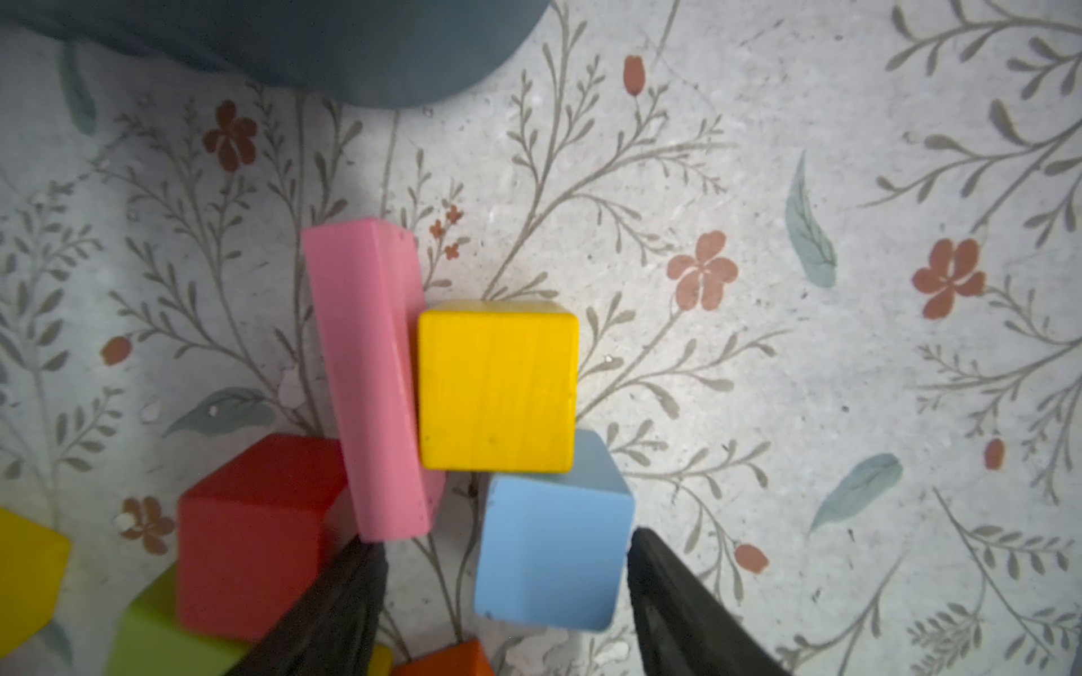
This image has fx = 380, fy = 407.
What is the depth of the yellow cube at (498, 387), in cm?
8.1
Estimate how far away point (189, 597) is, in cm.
8.2
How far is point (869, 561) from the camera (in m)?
0.113
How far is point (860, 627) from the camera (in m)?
0.116
